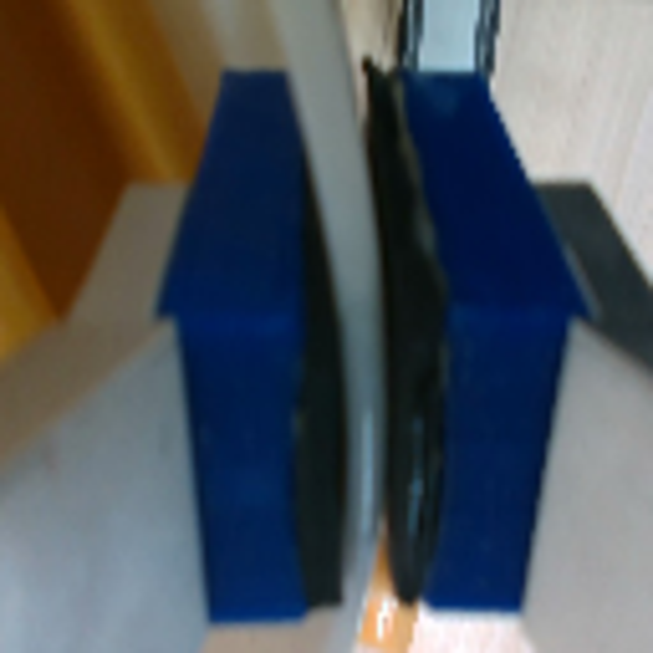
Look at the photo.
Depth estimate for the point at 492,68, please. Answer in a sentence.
In camera coordinates, the point at 492,68 has a depth of 13.7 inches.
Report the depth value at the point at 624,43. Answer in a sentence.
Relative to the camera, the point at 624,43 sits at a depth of 13.1 inches.
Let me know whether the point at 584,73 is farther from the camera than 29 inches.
No.
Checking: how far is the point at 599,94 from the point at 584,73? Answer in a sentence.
The segment joining the point at 599,94 and the point at 584,73 has a length of 0.5 inches.
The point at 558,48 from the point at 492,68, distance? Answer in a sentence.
The distance of the point at 558,48 from the point at 492,68 is about 1.4 inches.
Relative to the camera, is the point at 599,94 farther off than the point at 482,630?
No.
